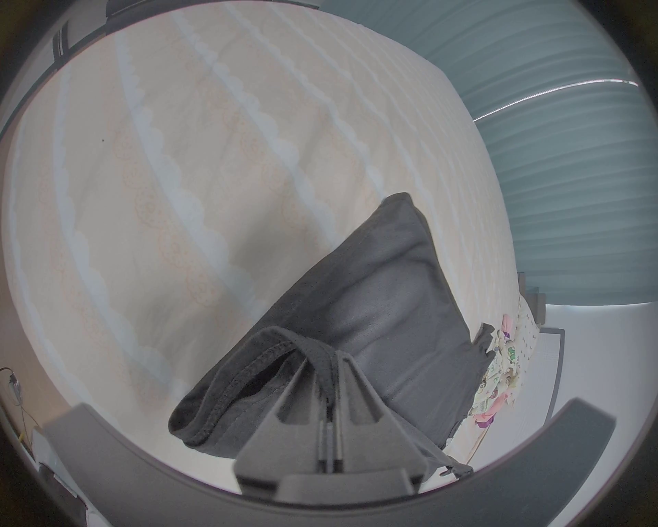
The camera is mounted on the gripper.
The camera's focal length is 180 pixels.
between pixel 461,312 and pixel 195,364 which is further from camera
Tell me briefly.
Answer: Pixel 461,312, I'd say.
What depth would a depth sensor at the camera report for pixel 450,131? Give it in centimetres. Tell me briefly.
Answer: About 32.6 centimeters from the camera.
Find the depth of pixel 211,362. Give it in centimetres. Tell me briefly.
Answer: Looks like 9.0 centimeters.
